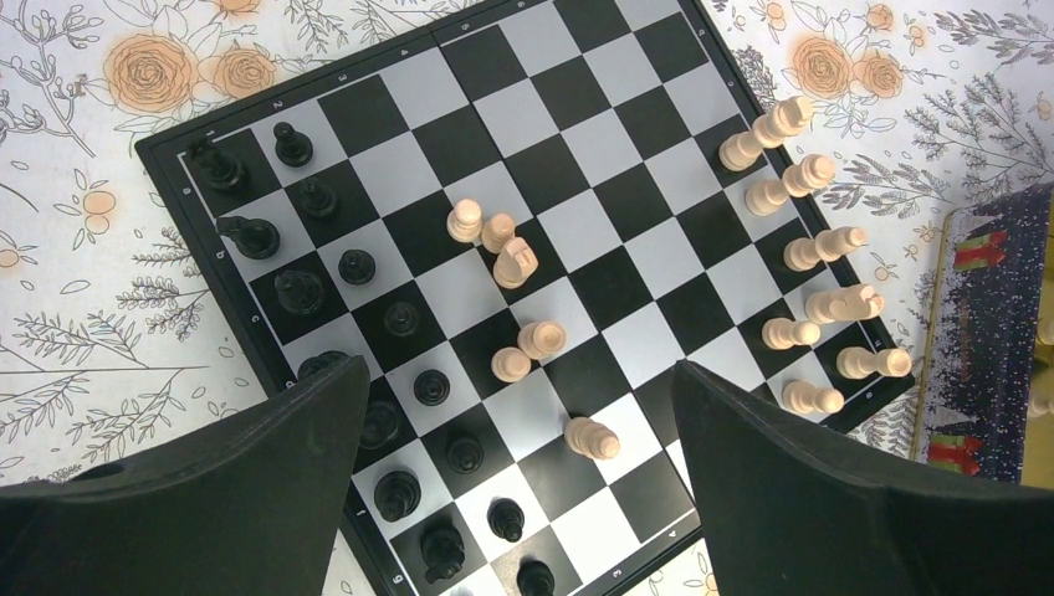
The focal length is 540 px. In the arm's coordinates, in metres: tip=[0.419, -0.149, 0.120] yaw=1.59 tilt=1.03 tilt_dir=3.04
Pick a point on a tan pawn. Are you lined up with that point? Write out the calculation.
Tan pawn: at (543, 335)
Spot straight below the gripper: (485, 375)
Error right in the image: about 0.021 m
Error up in the image: about 0.016 m
Image right, in the arm's axes = (cos(yaw), sin(yaw)) = (cos(1.59), sin(1.59)) = (-0.019, 1.000)
Image up, in the arm's axes = (-sin(yaw), cos(yaw)) = (-1.000, -0.019)
Move = error right * image right + error up * image up = 0.021 * (-0.019, 1.000) + 0.016 * (-1.000, -0.019) = (-0.016, 0.021) m
New position = tip + move = (0.419, -0.149) + (-0.016, 0.021) = (0.403, -0.128) m
Length of the move = sqrt((-0.016)^2 + 0.021^2) = 0.026 m
Lined up (within 0.02 m)? 0.026 >= 0.02, so no
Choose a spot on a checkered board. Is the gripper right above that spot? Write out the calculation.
Checkered board: at (547, 108)
Spot straight below the gripper: (485, 375)
Error right in the image: about 0.028 m
Error up in the image: about 0.129 m
Image right, in the arm's axes = (cos(yaw), sin(yaw)) = (cos(1.59), sin(1.59)) = (-0.019, 1.000)
Image up, in the arm's axes = (-sin(yaw), cos(yaw)) = (-1.000, -0.019)
Move = error right * image right + error up * image up = 0.028 * (-0.019, 1.000) + 0.129 * (-1.000, -0.019) = (-0.130, 0.026) m
New position = tip + move = (0.419, -0.149) + (-0.130, 0.026) = (0.289, -0.123) m
Length of the move = sqrt((-0.130)^2 + 0.026^2) = 0.133 m
Lined up (within 0.02 m)? 0.133 >= 0.02, so no
